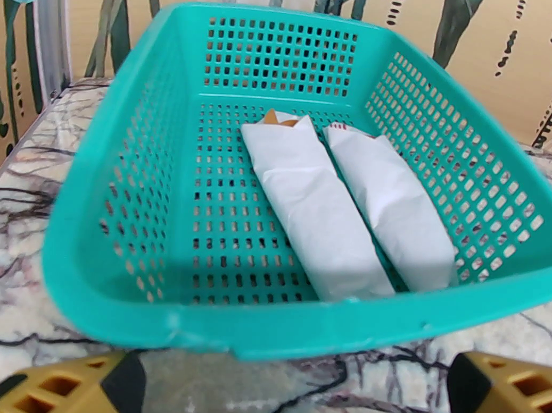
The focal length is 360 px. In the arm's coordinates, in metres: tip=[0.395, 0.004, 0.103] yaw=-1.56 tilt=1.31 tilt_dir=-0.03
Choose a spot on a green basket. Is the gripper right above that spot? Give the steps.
Green basket: at (306, 328)
Spot straight below the gripper: (278, 365)
Error right in the image ≈ 0.006 m
Error up in the image ≈ 0.008 m
Image right, in the arm's axes = (cos(yaw), sin(yaw)) = (cos(-1.56), sin(-1.56)) = (0.011, -1.000)
Image up, in the arm's axes = (-sin(yaw), cos(yaw)) = (1.000, 0.011)
Move = error right × image right + error up × image up = 0.006 × (0.011, -1.000) + 0.008 × (1.000, 0.011) = (0.008, -0.006) m
Target = tip + move = (0.395, 0.004) + (0.008, -0.006) = (0.403, -0.002) m
Length of the move = √(0.008² + (-0.006)²) = 0.010 m
Lined up (within 0.02 m)? 0.010 < 0.02, so yes
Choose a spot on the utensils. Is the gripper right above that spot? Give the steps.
Utensils: at (270, 117)
Spot straight below the gripper: (278, 365)
Error right in the image ≈ 0.002 m
Error up in the image ≈ 0.250 m
Image right, in the arm's axes = (cos(yaw), sin(yaw)) = (cos(-1.56), sin(-1.56)) = (0.011, -1.000)
Image up, in the arm's axes = (-sin(yaw), cos(yaw)) = (1.000, 0.011)
Move = error right × image right + error up × image up = 0.002 × (0.011, -1.000) + 0.250 × (1.000, 0.011) = (0.250, 0.001) m
Target = tip + move = (0.395, 0.004) + (0.250, 0.001) = (0.645, 0.005) m
Length of the move = √(0.250² + 0.001²) = 0.250 m
Lined up (within 0.02 m)? 0.250 ≥ 0.02, so no
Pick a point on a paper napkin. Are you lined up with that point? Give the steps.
Paper napkin: at (318, 211)
Spot straight below the gripper: (278, 365)
Error right in the image ≈ 0.035 m
Error up in the image ≈ 0.131 m
Image right, in the arm's axes = (cos(yaw), sin(yaw)) = (cos(-1.56), sin(-1.56)) = (0.011, -1.000)
Image up, in the arm's axes = (-sin(yaw), cos(yaw)) = (1.000, 0.011)
Move = error right × image right + error up × image up = 0.035 × (0.011, -1.000) + 0.131 × (1.000, 0.011) = (0.131, -0.034) m
Target = tip + move = (0.395, 0.004) + (0.131, -0.034) = (0.526, -0.030) m
Length of the move = √(0.131² + (-0.034)²) = 0.135 m
Lined up (within 0.02 m)? 0.135 ≥ 0.02, so no
